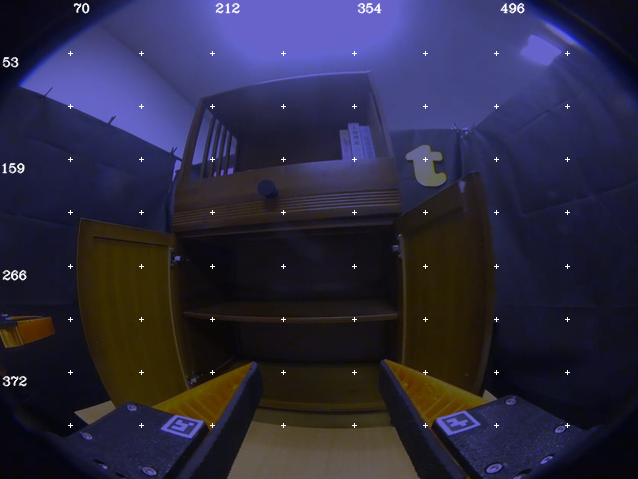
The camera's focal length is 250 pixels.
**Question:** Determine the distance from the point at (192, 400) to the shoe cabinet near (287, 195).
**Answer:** The distance is about 48.3 centimetres.

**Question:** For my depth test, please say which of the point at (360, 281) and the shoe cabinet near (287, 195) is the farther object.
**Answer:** The point at (360, 281) is the farther one.

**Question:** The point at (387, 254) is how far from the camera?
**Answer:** It's roughly 67.1 centimetres from the lens.

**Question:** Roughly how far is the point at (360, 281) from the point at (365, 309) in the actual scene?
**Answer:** Estimated: 25.7 centimetres.

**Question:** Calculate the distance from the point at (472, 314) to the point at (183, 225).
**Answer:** 60.7 centimetres or so.

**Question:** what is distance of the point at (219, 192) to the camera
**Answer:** Looks like 54.5 centimetres.

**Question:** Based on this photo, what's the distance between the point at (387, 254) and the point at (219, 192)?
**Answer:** They're about 48.4 centimetres apart.

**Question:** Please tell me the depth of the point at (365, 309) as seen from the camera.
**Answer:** I'd estimate 56.4 centimetres.

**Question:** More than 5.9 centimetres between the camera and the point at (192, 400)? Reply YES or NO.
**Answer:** YES

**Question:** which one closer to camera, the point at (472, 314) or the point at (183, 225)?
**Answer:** The closer one is the point at (472, 314).

